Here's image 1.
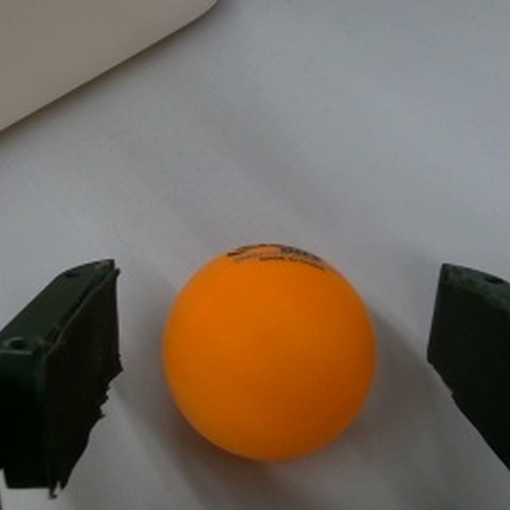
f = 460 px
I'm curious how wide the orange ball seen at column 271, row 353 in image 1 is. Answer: 3.9 centimetres
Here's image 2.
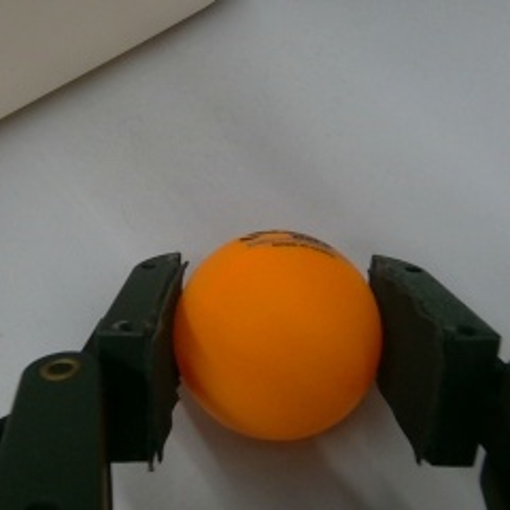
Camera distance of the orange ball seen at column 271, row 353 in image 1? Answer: 7.6 centimetres
